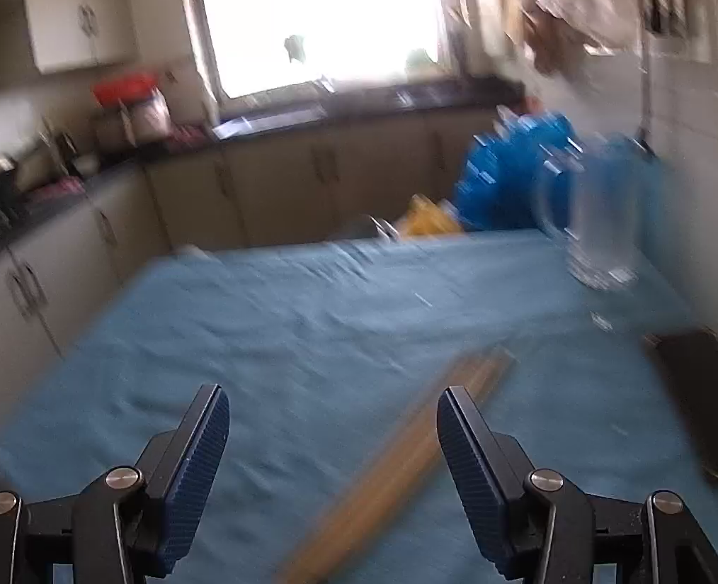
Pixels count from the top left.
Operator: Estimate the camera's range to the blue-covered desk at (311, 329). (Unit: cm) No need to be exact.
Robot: 43 centimeters
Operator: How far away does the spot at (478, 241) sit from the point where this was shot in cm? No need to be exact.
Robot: 55 centimeters
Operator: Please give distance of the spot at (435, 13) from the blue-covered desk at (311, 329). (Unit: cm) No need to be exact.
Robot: 178 centimeters
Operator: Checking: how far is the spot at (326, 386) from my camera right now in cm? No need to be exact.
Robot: 36 centimeters
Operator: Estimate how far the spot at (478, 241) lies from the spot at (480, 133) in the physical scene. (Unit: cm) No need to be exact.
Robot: 95 centimeters
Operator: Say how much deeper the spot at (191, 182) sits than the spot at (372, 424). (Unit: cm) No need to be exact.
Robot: 123 centimeters
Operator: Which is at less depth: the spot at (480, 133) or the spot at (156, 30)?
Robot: the spot at (480, 133)
